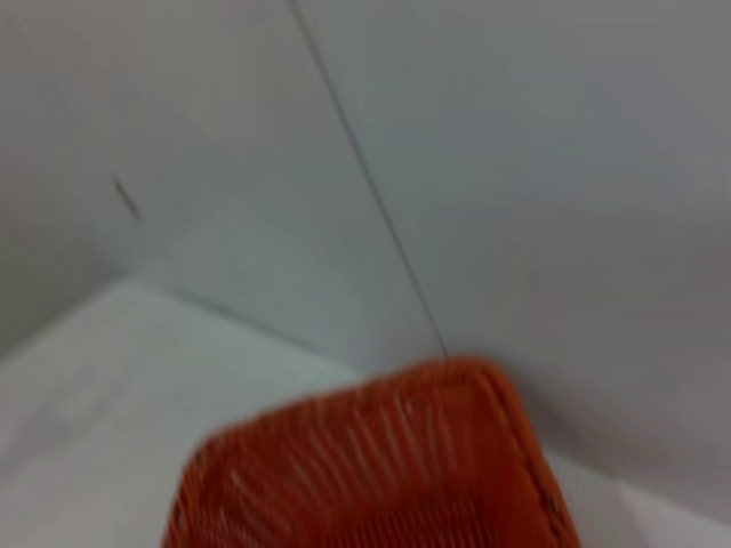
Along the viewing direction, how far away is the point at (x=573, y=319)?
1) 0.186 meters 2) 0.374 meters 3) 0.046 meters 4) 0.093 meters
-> 2
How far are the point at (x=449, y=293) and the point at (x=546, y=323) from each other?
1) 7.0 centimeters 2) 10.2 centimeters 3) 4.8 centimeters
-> 1
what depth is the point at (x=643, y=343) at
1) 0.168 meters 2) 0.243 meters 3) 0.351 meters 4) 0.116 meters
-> 3
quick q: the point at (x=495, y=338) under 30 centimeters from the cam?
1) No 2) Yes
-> 1
